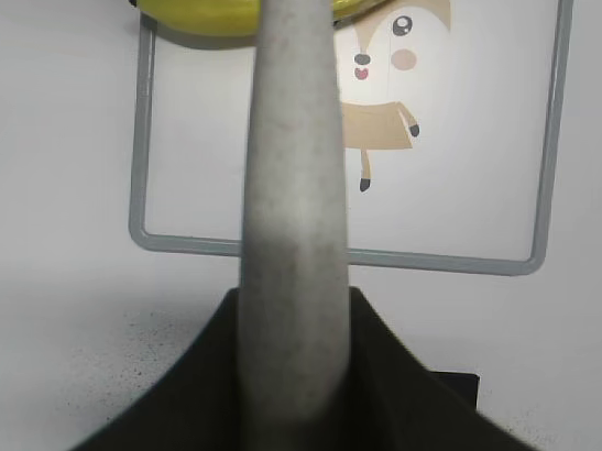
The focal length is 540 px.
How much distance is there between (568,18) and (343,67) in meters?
0.123

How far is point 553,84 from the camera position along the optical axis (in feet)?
0.954

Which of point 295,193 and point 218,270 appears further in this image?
point 218,270

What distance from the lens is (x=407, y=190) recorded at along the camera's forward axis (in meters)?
0.290

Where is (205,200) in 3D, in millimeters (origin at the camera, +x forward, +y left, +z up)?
(284, 50, 13)

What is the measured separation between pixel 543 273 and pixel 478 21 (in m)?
0.141

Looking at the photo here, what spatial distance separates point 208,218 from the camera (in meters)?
0.285

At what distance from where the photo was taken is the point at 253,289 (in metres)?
0.086

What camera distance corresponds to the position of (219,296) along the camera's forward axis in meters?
0.295

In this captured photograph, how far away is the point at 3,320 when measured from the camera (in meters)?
0.288

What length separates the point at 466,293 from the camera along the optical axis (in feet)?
0.991

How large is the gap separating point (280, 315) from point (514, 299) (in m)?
0.253

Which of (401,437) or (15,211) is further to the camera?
(15,211)

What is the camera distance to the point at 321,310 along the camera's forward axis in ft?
0.279

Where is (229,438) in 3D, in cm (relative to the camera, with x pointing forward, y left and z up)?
(8.0, 1.0, -3.1)

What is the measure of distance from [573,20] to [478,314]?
6.53 inches

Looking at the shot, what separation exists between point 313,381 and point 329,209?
0.027 m

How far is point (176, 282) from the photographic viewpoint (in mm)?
292

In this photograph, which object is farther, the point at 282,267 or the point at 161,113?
the point at 161,113

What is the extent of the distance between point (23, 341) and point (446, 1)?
28.6 cm

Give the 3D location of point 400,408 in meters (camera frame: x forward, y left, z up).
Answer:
(0.074, -0.013, -0.025)
